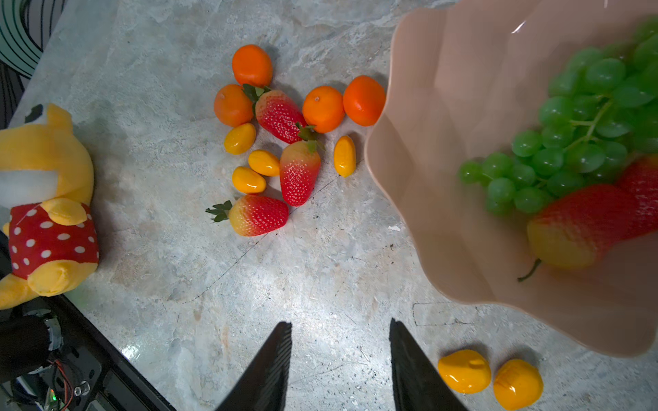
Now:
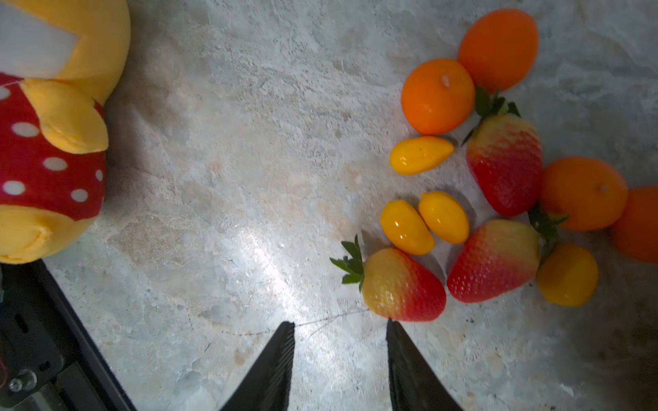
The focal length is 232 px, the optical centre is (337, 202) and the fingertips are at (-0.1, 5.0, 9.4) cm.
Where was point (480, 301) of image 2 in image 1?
[309, 200]
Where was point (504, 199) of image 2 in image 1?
[286, 134]
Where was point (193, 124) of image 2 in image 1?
[134, 191]
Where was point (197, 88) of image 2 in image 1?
[131, 171]
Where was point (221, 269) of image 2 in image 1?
[170, 264]
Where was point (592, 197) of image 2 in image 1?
[316, 106]
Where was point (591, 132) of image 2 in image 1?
[331, 73]
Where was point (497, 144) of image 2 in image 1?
[262, 109]
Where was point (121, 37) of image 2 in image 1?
[84, 164]
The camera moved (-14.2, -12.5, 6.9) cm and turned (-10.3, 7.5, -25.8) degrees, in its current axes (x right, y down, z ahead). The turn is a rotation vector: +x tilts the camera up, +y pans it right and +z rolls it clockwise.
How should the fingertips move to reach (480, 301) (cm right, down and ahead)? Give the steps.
Match in image 1: (309, 200)
Lens distortion: small
Corrected for the turn = (309, 200) rotated by (10.3, -7.5, 25.8) degrees = (291, 139)
Shift in x = 291 − 480 = -189 px
Pixels from centre = 291 − 337 = -46 px
Depth = (focal length × move right − pixels from centre × move ahead) / shift = (232 × (-14.2) − (-46) × 6.9) / (-189) = (-3294.4 − (-317.4)) / (-189) = -2977 / (-189) = 15.8 cm
Right of the camera ≈ 9.8 cm
Down from the camera ≈ 6.3 cm
From the fingertips = (right, down, depth) − fingertips = (9.8, 6.3, 15.8) − (-0.1, 5.0, 9.4) = (9.9, 1.3, 6.4) cm
Between the fingers? no
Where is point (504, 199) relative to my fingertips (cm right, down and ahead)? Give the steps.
Match in image 1: (286, 134)
Lens distortion: small
Corrected for the turn = (286, 134) rotated by (10.3, -7.5, 25.8) degrees = (298, 59)
Shift in x = 298 − 504 = -206 px
Pixels from centre = 298 − 337 = -39 px
Depth = (focal length × move right − pixels from centre × move ahead) / shift = (232 × (-14.2) − (-39) × 6.9) / (-206) = (-3294.4 − (-269.1)) / (-206) = -3025.3 / (-206) = 14.7 cm
Right of the camera = (x − centre x) × depth / focal length = (504 − 337) × 14.7 / 232 = 10.6 cm
Down from the camera = (y − centre y) × depth / focal length = (199 − 202) × 14.7 / 232 = -0.2 cm
From the fingertips = (right, down, depth) − fingertips = (10.6, -0.2, 14.7) − (-0.1, 5.0, 9.4) = (10.7, -5.2, 5.3) cm
Between the fingers? no
